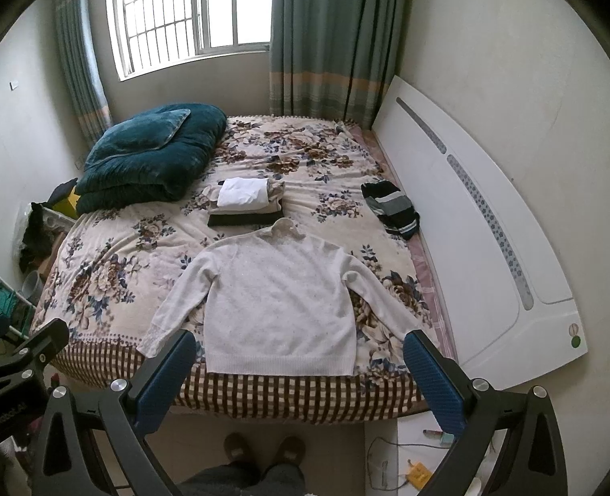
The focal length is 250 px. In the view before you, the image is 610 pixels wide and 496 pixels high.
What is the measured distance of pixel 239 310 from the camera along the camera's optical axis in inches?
28.81

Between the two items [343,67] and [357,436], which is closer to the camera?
[357,436]

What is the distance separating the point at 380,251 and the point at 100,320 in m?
1.09

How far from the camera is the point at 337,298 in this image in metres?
0.77

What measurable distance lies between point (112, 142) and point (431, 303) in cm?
172.0

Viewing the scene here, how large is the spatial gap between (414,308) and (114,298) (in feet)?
3.58

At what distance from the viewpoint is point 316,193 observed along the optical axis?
106.0 cm

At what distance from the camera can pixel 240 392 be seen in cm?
57.4

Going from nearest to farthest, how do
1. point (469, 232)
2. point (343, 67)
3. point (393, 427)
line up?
point (393, 427) → point (469, 232) → point (343, 67)

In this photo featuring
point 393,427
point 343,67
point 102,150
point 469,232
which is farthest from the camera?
point 343,67

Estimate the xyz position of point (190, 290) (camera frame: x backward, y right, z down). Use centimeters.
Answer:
(-75.0, -38.3, 13.8)

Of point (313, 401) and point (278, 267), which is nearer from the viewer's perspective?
point (313, 401)

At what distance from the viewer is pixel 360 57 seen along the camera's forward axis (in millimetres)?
1215

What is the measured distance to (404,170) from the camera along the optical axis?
3.830ft

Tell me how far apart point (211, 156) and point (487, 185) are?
125.3cm

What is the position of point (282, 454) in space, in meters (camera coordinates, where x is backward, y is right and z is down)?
(-0.749, -0.090, 0.856)

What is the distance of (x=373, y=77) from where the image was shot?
1.32 meters

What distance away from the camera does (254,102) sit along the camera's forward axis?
159.1 cm

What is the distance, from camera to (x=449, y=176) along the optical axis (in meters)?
0.84

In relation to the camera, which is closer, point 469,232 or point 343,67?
point 469,232

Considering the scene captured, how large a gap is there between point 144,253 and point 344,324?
79.9 centimetres

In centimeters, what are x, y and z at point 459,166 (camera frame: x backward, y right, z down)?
(-77.7, 60.1, -32.4)

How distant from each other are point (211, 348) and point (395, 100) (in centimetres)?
164.0
